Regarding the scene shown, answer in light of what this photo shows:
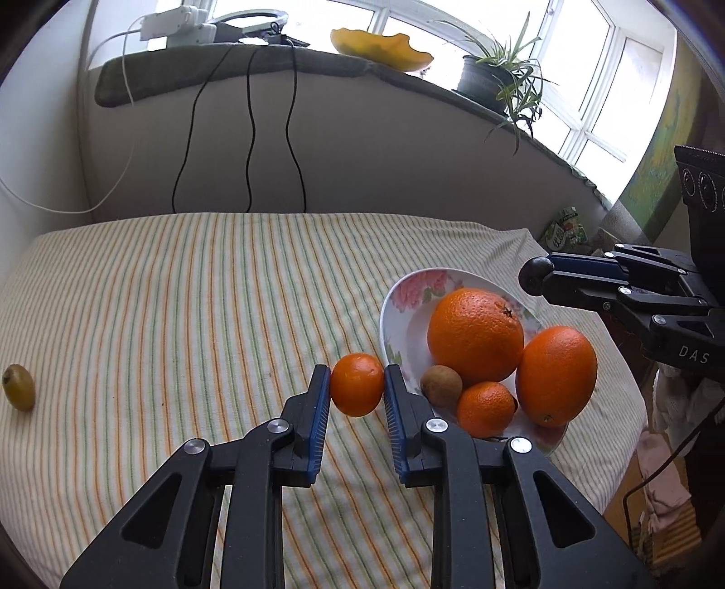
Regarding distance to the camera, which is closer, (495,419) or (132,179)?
(495,419)

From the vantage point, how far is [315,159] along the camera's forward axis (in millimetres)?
413

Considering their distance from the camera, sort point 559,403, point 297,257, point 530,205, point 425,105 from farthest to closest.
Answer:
point 530,205
point 425,105
point 297,257
point 559,403

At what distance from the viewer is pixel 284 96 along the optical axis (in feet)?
1.016

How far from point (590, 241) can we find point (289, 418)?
1.364m

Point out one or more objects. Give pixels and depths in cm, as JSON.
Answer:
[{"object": "small mandarin", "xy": [357, 384], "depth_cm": 11.1}, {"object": "brown kiwi", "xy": [441, 385], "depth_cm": 15.8}, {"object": "flowered plate", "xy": [399, 313], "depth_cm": 20.1}, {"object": "striped cloth", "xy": [190, 290], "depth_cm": 19.0}, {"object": "smaller mandarin", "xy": [486, 408], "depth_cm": 13.9}]

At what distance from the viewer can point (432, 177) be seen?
1.658ft

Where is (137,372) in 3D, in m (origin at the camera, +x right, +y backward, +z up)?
(-0.144, -0.137, -0.046)

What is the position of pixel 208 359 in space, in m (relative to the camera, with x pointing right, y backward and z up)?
(-0.097, -0.162, -0.037)

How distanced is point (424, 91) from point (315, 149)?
216 mm

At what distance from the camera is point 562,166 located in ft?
1.837

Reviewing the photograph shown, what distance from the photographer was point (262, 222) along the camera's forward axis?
0.271 meters

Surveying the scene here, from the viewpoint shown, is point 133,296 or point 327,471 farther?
point 133,296

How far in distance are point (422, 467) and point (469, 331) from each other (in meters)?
0.113

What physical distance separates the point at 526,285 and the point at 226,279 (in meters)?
0.216

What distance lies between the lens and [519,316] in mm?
240

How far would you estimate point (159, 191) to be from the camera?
335mm

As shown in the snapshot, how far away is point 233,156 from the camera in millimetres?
346
